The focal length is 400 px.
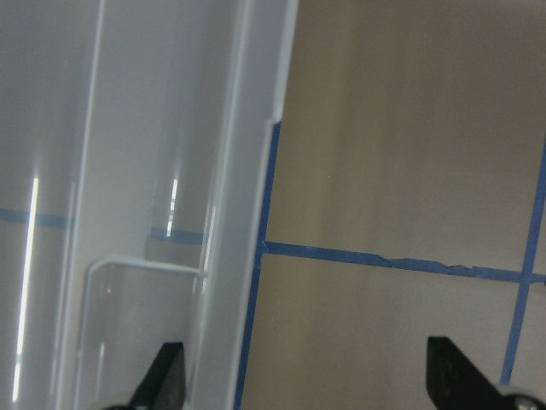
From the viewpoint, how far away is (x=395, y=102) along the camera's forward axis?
0.324 meters

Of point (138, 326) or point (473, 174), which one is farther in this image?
point (473, 174)

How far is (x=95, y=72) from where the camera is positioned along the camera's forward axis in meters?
0.302

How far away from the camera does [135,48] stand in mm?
303

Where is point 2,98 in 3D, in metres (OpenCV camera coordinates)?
(-0.206, -0.080, 0.298)

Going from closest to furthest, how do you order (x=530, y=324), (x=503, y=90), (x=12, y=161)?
(x=12, y=161)
(x=503, y=90)
(x=530, y=324)

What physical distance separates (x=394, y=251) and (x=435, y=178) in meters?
0.071

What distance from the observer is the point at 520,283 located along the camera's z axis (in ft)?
1.146

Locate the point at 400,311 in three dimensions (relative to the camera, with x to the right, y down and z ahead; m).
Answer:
(0.108, 0.092, 0.342)

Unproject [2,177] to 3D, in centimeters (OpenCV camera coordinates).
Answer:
(-21.0, -2.1, 30.4)

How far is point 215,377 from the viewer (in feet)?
1.097

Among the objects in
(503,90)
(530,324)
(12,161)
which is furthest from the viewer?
(530,324)

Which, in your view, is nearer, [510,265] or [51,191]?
[51,191]

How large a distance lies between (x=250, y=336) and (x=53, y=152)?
21.5cm

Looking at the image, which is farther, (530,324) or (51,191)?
(530,324)

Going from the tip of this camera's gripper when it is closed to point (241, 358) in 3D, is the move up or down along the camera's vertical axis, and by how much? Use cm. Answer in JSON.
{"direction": "down", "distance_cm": 7.2}

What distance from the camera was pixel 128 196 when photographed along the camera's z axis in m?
0.314

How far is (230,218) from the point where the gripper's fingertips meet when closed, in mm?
176

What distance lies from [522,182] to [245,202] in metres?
0.238

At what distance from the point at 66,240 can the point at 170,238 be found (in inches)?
3.16

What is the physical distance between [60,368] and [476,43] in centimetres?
43.3

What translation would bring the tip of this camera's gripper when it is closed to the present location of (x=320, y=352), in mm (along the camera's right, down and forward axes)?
(27, 69, 180)

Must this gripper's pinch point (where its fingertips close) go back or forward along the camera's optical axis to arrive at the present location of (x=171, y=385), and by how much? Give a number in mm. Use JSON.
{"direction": "back", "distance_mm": 34}

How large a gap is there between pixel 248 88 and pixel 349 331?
0.219 meters

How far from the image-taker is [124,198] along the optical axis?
314 millimetres

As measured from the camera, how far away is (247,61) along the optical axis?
0.311 m

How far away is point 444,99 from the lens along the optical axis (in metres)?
0.327
